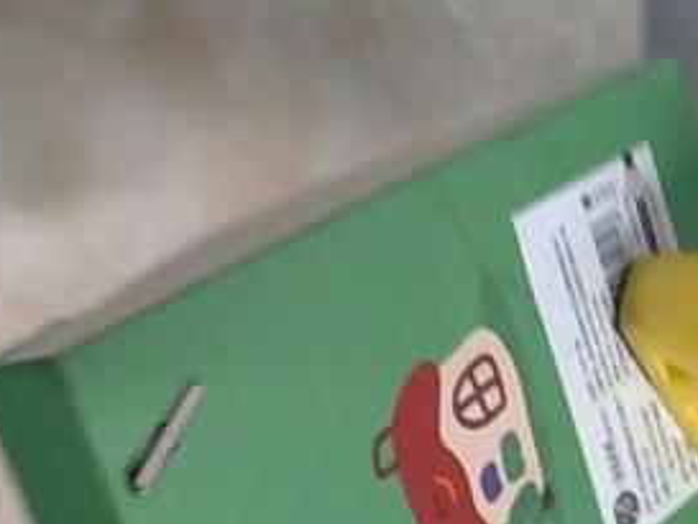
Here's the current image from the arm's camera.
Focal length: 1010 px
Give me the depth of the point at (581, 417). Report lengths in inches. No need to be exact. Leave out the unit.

7

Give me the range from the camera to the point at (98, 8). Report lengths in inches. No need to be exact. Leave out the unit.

10

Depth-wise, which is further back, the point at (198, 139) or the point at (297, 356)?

point at (198, 139)

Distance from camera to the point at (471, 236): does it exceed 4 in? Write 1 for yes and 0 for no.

1

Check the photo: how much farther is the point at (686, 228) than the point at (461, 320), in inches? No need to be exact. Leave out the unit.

2

